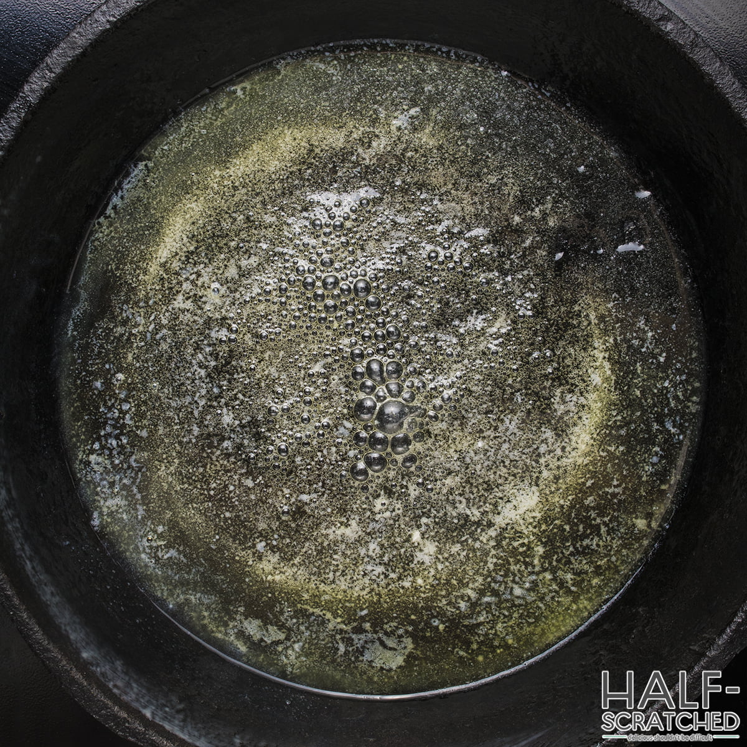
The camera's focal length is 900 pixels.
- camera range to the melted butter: 0.27 metres
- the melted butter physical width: 0.20 metres
